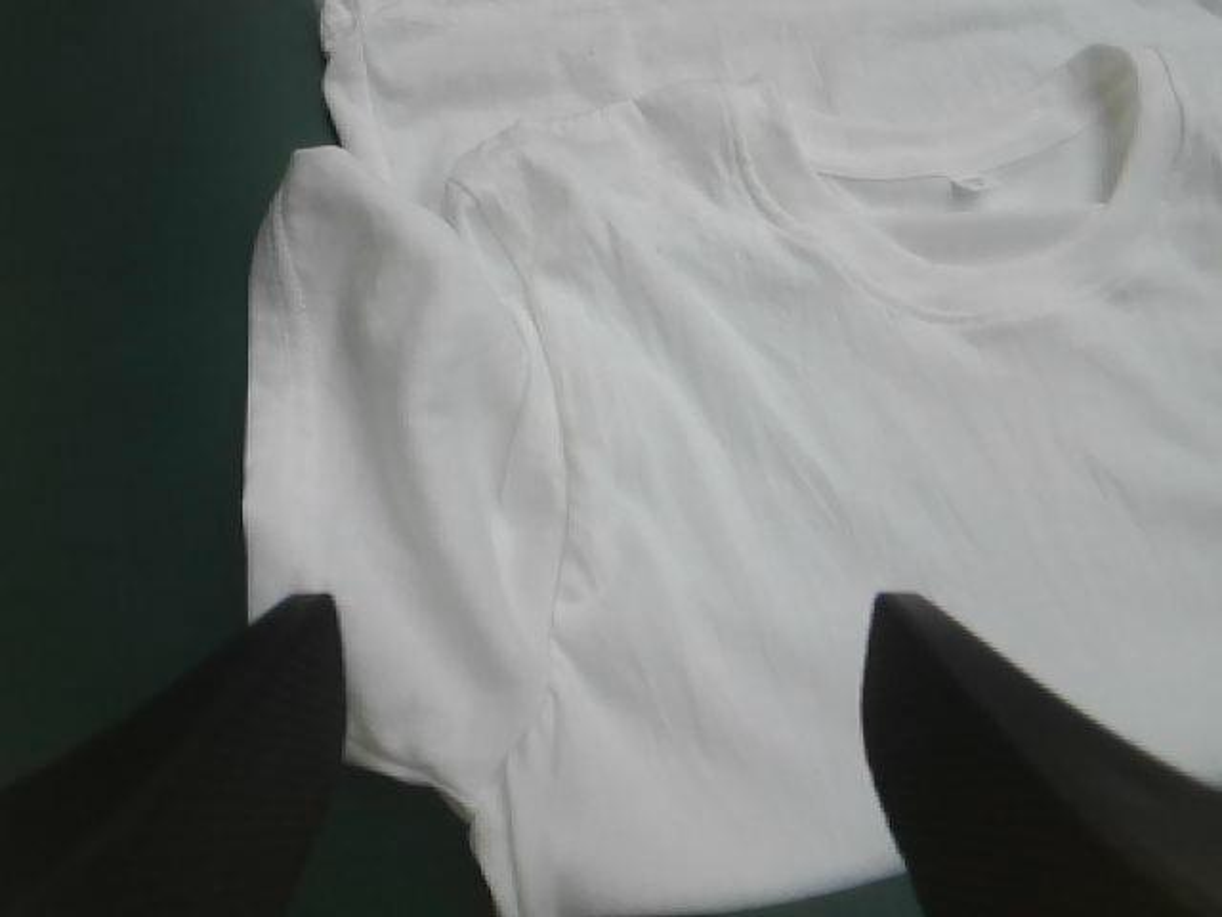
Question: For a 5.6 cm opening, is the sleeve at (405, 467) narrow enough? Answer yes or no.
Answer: no

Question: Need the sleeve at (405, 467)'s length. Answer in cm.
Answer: around 16.3 cm

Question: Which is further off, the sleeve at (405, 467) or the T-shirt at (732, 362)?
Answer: the T-shirt

